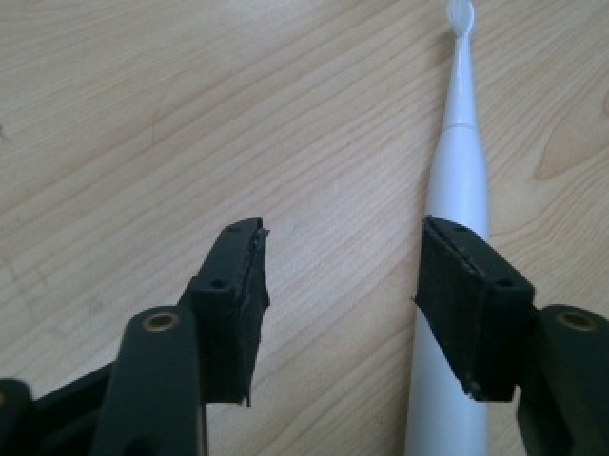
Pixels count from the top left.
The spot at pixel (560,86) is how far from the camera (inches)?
About 8.2 in from the camera.
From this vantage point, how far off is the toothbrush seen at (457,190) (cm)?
Roughly 16.7 cm from the viewpoint.
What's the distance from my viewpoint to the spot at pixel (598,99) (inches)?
The depth is 8.1 in.
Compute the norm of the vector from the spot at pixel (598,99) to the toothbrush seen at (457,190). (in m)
roughly 0.106 m
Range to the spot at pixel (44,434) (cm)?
6.1 cm.
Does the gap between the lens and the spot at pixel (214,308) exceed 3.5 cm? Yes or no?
yes
